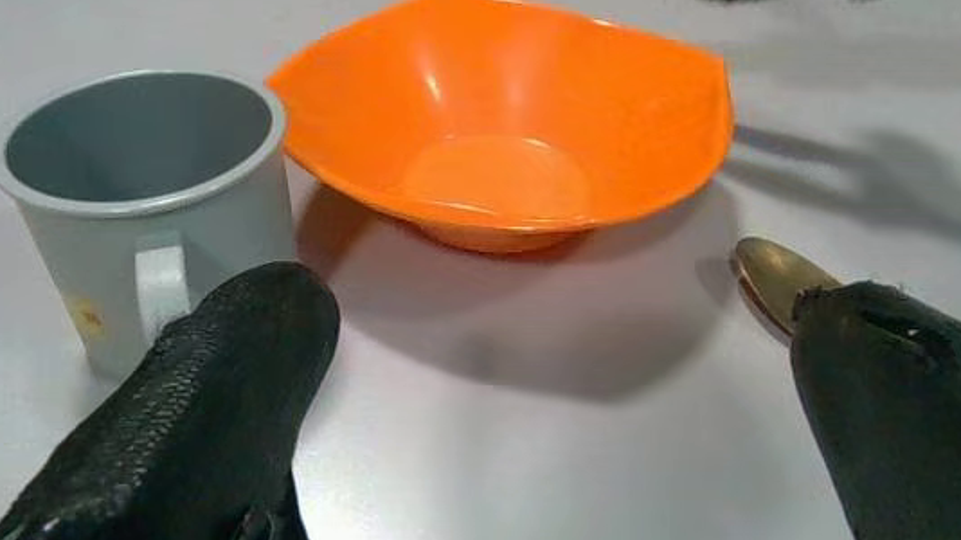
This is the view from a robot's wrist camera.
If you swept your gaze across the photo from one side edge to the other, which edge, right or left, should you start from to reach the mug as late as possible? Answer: right
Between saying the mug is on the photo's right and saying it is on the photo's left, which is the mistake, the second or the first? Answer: the first
